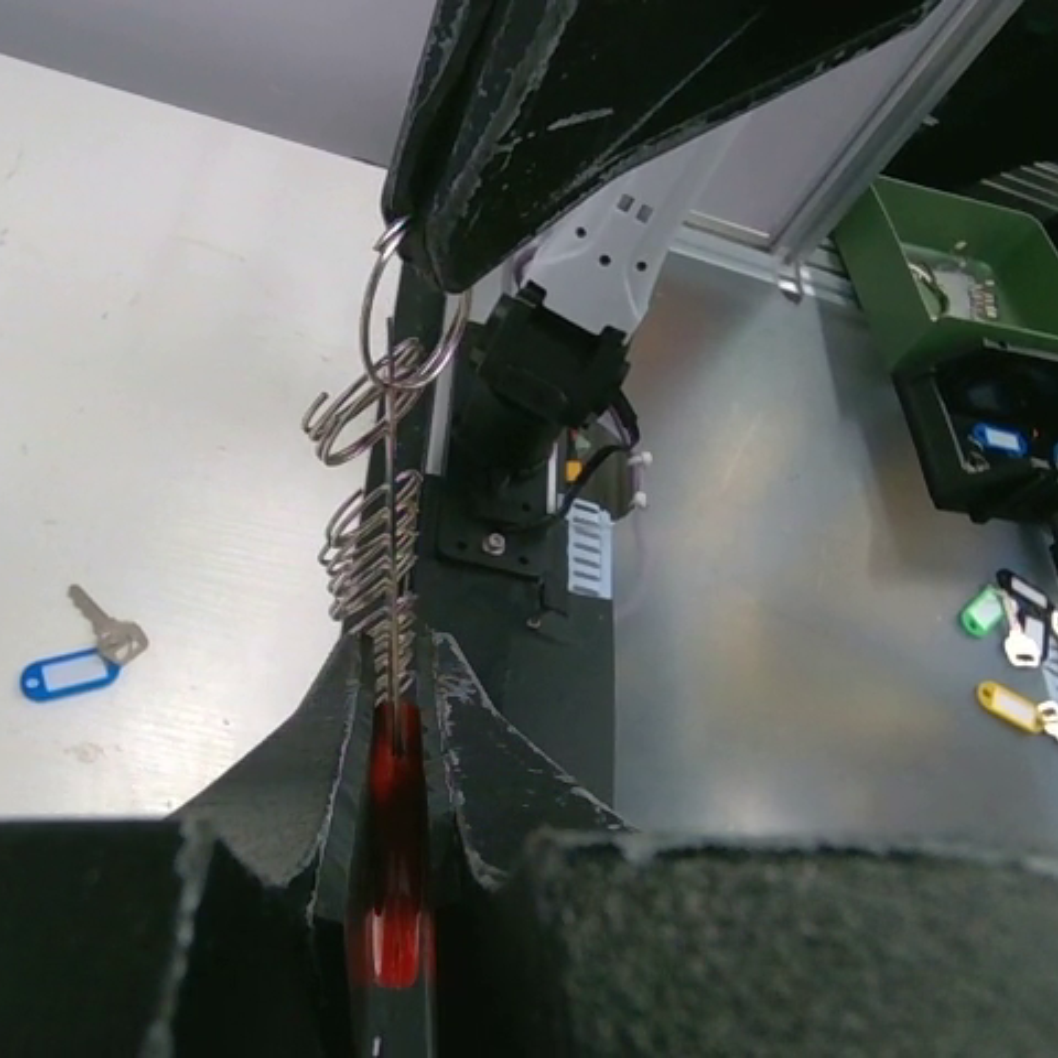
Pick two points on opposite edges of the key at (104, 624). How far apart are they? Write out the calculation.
True size ≈ 5.1 cm
Opposite edges: (68, 588), (135, 655)
Apparent size = sqrt((135 - 68)^2 + (655 - 588)^2) = 95 px
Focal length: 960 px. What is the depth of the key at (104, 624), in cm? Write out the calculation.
Depth = focal length * true size / apparent size = 960 * 5.1 / 95 = 51.5 cm
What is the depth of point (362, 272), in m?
0.684
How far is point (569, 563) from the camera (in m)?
0.603
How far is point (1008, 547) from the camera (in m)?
0.724
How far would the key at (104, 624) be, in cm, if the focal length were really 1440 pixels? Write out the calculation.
Depth = focal length * true size / apparent size = 1440 * 5.1 / 95 = 77.3 cm
